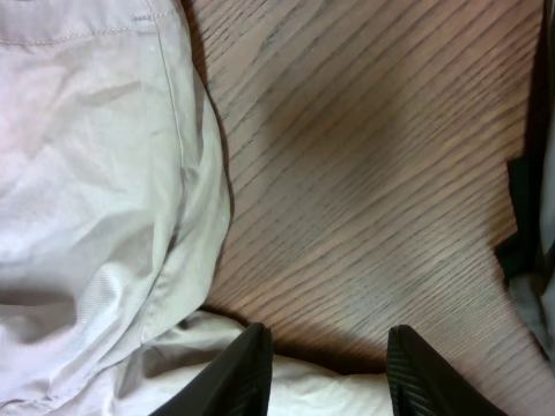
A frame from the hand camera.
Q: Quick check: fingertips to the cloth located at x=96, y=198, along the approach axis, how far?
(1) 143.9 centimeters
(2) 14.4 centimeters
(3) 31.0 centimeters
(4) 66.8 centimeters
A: (2) 14.4 centimeters
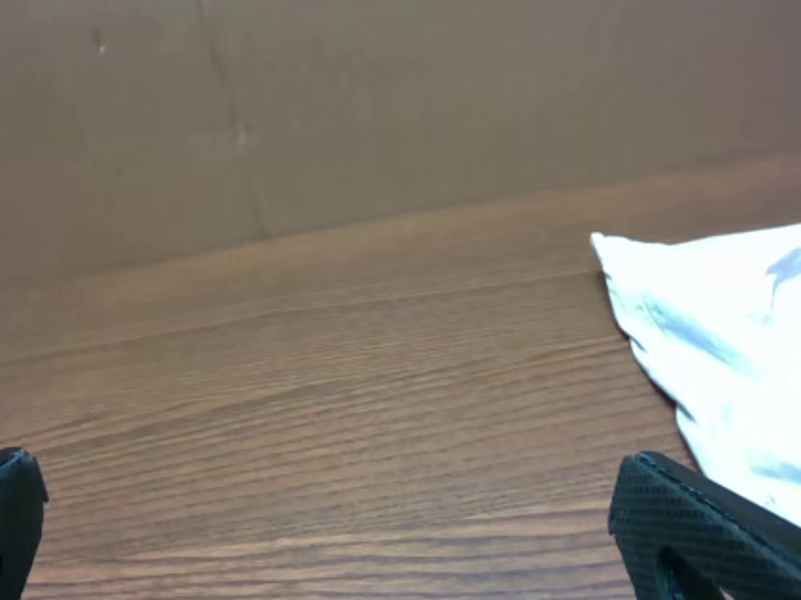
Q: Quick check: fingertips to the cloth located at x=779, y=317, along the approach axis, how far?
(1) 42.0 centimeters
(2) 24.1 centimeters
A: (2) 24.1 centimeters
